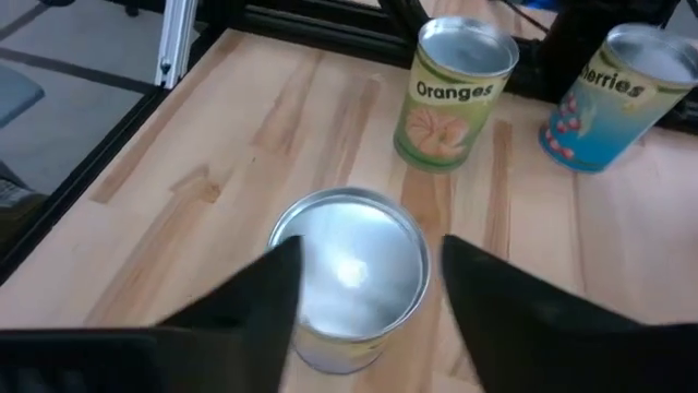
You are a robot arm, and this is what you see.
The cylindrical can seen at (638,75) lies to the gripper's right.
The lateral offset of the silver lid seen at (464,43) from the gripper fingertips is 7 cm to the right.
According to the wrist camera, the silver lid seen at (464,43) sits relative to the claw's center line at 7 cm up.
To be level with the cylindrical can seen at (638,75), the gripper must still advance 16 cm.
The forward offset of the silver lid seen at (464,43) from the gripper's fingertips along the gripper's pointing direction is 17 cm.
